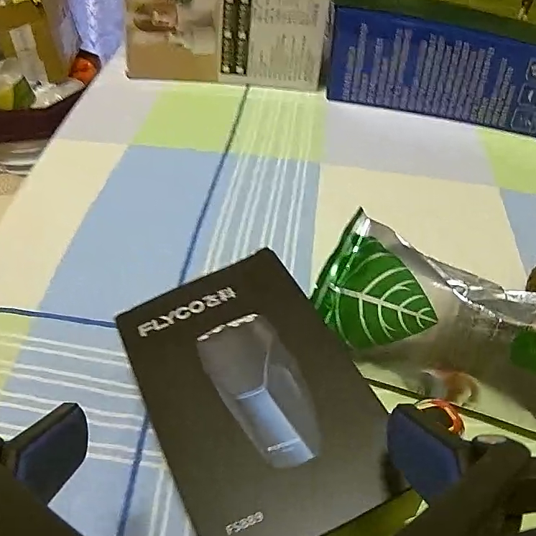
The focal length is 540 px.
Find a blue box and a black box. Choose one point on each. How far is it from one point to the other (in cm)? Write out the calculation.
Blue box: at (391, 60), depth ≈ 42.7 cm
Black box: at (267, 420), depth ≈ 18.6 cm
Offset across the image ≈ 27.0 cm
Depth offset = 42.7 − 18.6 = 24.1 cm
Distance = √(offset across the image² + depth offset²) = √(27.0² + 24.1²) = 36.2 cm
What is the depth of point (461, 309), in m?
0.237
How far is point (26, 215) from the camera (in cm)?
33.4
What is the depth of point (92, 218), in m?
0.334
